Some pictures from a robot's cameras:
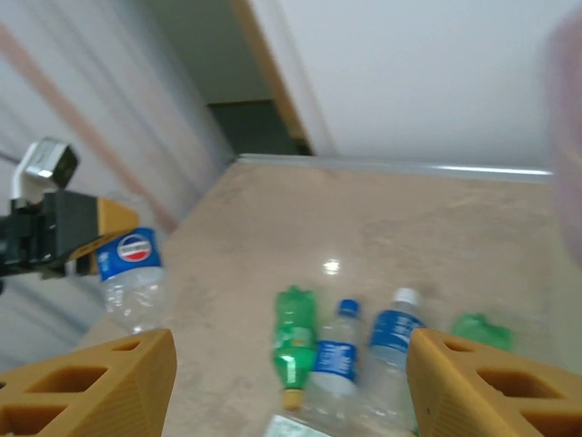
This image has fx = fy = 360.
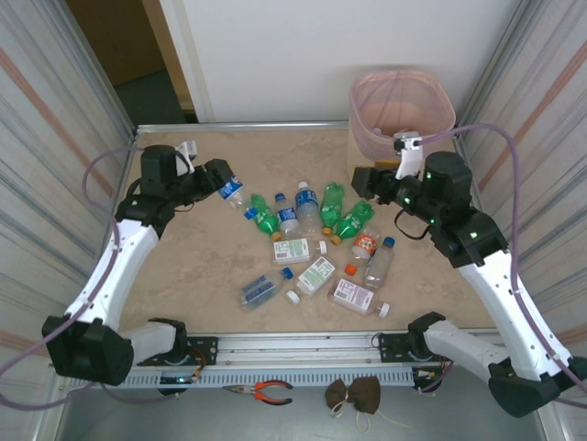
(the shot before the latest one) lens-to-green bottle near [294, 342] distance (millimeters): 458
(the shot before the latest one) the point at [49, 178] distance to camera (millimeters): 335
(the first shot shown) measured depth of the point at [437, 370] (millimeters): 76
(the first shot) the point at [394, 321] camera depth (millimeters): 419
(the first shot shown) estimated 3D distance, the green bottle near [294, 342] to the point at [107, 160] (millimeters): 583
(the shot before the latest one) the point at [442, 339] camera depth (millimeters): 84
